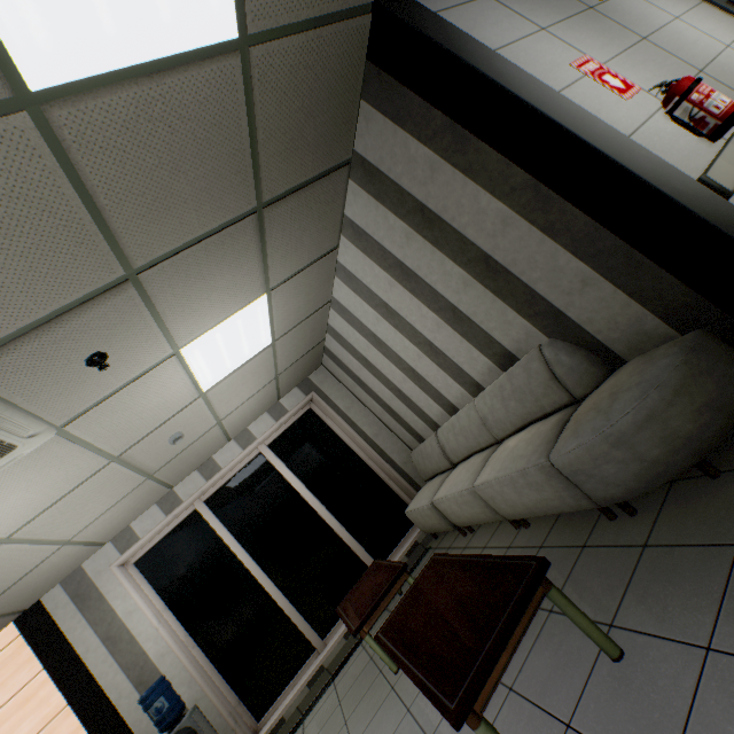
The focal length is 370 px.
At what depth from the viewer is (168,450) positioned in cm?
436

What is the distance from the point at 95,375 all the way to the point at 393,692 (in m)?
3.51

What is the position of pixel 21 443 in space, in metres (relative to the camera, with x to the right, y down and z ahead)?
(-2.34, 0.52, 2.48)

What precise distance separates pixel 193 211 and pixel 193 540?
4.81 meters

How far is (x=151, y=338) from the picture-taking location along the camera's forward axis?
2.82 meters

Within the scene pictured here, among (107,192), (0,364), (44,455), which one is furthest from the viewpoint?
(44,455)

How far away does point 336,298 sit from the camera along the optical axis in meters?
4.82

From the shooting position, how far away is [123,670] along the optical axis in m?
4.43

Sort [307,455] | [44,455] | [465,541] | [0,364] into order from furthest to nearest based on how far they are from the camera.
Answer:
[307,455] → [465,541] → [44,455] → [0,364]

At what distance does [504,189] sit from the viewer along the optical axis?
242 cm

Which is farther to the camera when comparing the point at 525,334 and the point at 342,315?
the point at 342,315

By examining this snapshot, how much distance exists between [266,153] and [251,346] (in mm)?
2184

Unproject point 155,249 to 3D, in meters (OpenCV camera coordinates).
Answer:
(-1.32, -0.73, 2.28)

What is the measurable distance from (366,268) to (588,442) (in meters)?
2.68

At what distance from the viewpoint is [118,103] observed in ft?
5.30

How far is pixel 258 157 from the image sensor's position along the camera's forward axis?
2.39 metres

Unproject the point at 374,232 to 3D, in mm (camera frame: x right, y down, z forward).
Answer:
(72, -1295, 3527)

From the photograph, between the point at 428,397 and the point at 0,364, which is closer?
the point at 0,364

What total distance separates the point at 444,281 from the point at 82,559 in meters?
5.56

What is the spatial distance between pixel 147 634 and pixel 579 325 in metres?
5.98

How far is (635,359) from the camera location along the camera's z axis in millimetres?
2449

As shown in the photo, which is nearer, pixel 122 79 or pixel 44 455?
pixel 122 79

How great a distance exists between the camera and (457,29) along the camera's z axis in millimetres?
2254
